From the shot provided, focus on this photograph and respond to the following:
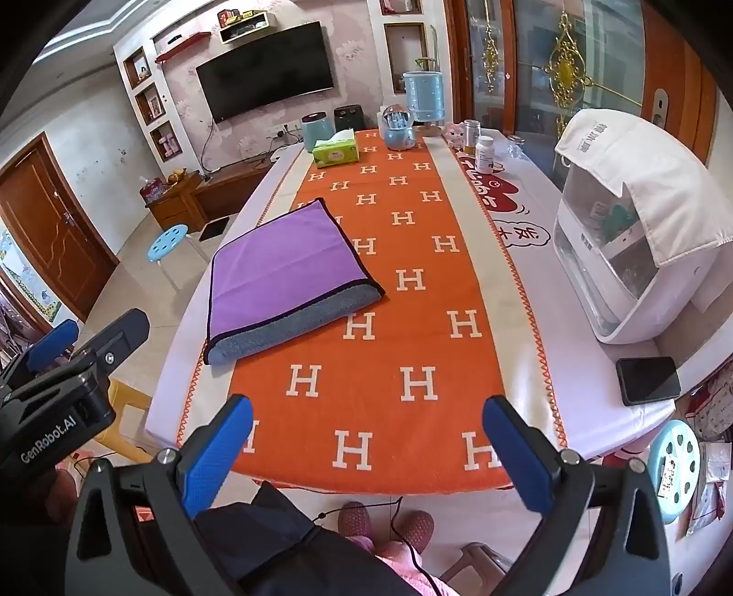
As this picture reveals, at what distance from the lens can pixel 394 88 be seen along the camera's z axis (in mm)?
1647

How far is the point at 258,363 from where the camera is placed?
38.8cm

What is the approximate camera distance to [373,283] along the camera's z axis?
1.361 feet

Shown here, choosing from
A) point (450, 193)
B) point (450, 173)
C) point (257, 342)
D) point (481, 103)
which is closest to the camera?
point (257, 342)

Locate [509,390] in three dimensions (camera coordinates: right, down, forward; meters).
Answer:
(0.177, 0.094, 0.309)

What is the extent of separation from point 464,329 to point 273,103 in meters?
2.48

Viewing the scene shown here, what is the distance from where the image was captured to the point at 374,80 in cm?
164.2

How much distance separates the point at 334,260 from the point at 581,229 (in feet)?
1.36

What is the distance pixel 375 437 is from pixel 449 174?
2.131ft

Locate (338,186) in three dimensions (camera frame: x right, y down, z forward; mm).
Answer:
(-75, -335, 674)

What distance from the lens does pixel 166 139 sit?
1.79m

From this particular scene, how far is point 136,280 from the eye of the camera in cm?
201.8

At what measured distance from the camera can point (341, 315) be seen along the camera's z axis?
408 mm

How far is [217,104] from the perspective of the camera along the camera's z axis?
64.84 inches

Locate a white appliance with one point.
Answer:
(632, 248)

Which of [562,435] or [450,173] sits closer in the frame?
[562,435]

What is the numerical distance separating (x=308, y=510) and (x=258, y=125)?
2.75 metres

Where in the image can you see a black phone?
(648, 381)
